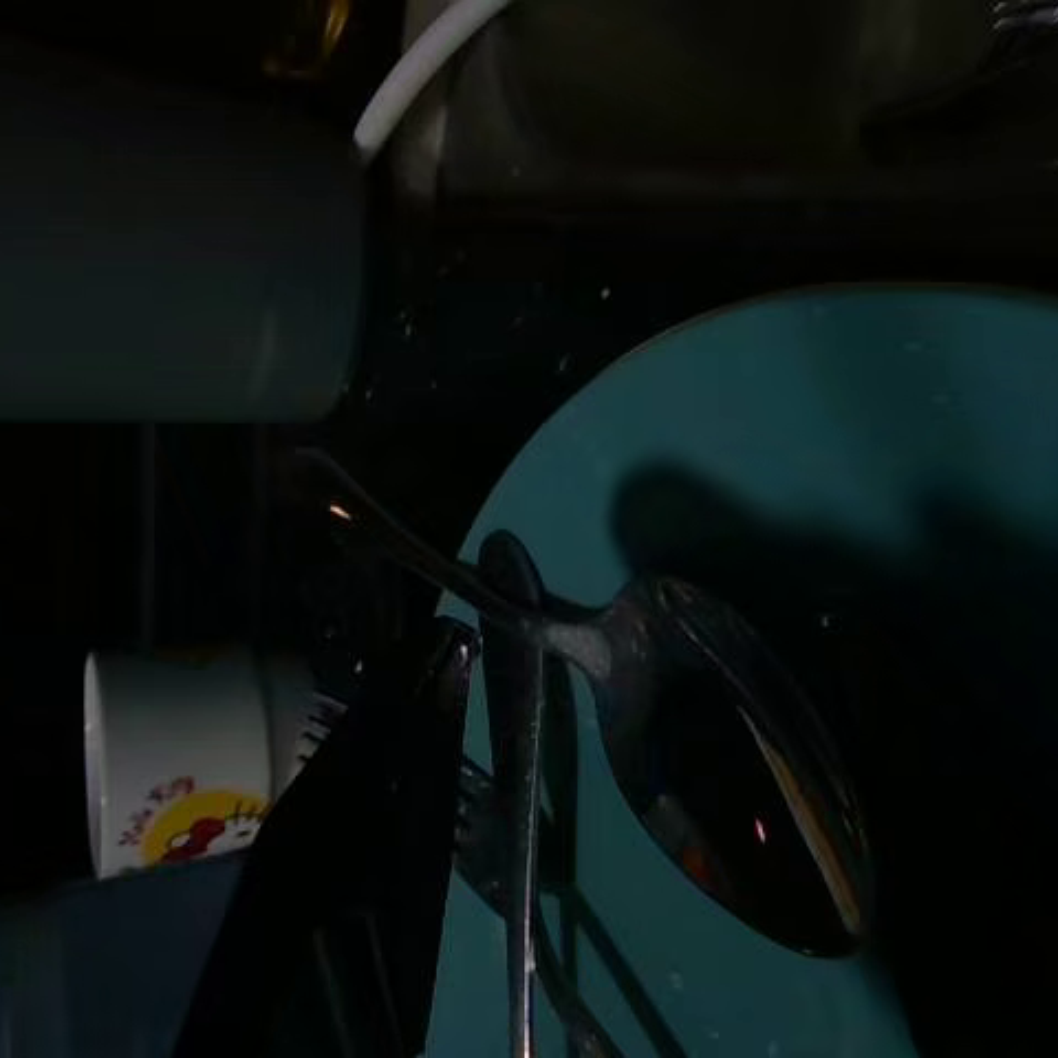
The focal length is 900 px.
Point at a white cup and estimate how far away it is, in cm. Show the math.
Position in the image: (192, 732)
Edges: (196, 650), (206, 855)
Apparent size = sqrt((206 - 196)^2 + (855 - 650)^2) = 205 px
Actual size: about 7.7 cm
Depth = focal length * actual size / apparent size = 900 * 7.7 / 205 = 33.8 cm
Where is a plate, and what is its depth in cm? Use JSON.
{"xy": [1034, 479], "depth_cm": 8.6}
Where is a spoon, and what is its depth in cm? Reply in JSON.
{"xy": [721, 754], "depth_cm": 10.2}
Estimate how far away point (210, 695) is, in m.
0.335
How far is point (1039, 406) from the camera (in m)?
0.085
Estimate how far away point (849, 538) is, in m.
0.105
